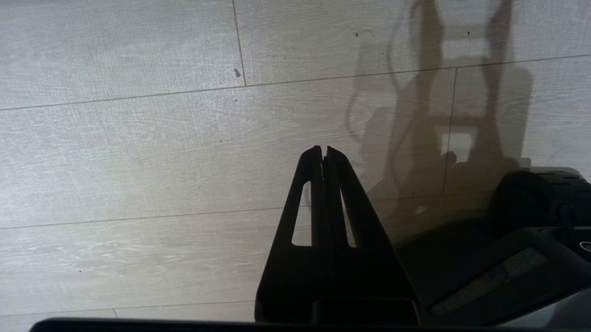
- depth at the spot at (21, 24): 39 cm.
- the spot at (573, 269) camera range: 25 cm.
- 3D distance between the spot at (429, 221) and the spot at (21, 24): 65 cm.
